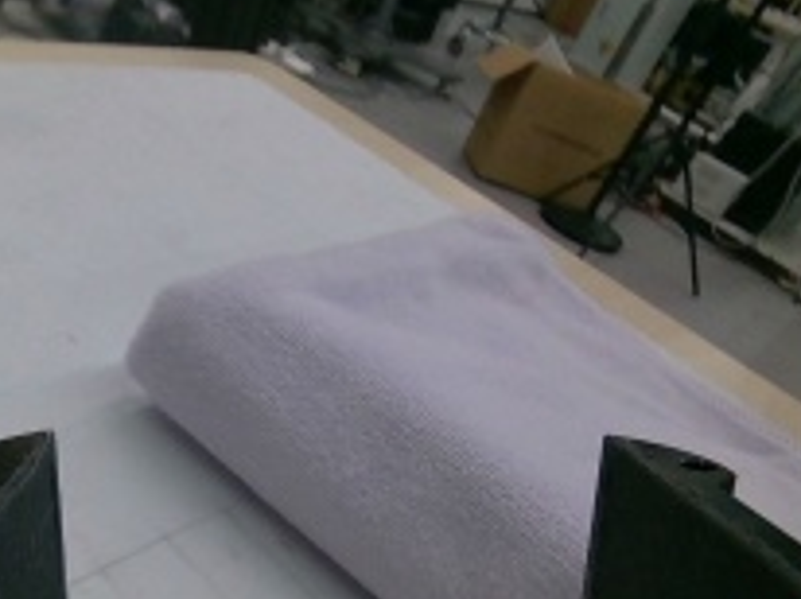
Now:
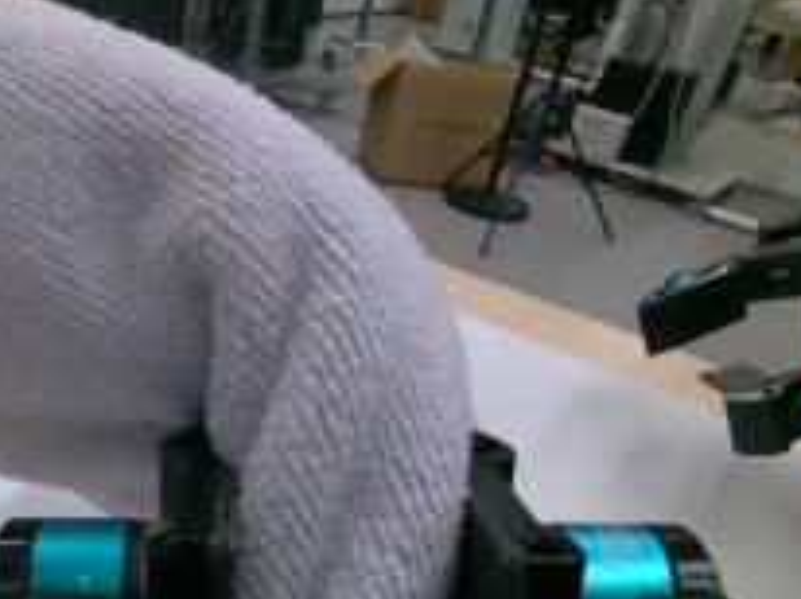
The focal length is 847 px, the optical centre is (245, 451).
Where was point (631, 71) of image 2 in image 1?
[763, 131]
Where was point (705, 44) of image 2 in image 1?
out of view
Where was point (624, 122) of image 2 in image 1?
[740, 180]
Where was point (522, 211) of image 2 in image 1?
[615, 245]
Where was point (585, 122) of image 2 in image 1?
[701, 170]
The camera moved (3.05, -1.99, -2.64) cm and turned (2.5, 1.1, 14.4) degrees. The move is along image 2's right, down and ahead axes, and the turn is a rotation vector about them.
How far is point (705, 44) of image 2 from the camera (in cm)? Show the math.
Match in image 1: out of view, so can't triangulate
Estimated depth ≈ 293.3 cm
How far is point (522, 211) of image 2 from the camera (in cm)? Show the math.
Match in image 1: (615, 245)
Lens distortion: small
Without the rotation = (615, 245) rotated by (-2.5, -1.1, -14.4) degrees = (535, 203)
Parallax in x = 535 - 522 = 13 px
Pixels from centre = 535 - 245 = 290 px
Depth = (focal length * move right - pixels from centre * move ahead) / parallax = (847 * 3.05 - 290 * (-2.64)) / 13 = (2583.35 - (-765.6)) / 13 = 3348.95 / 13 = 257.6 cm
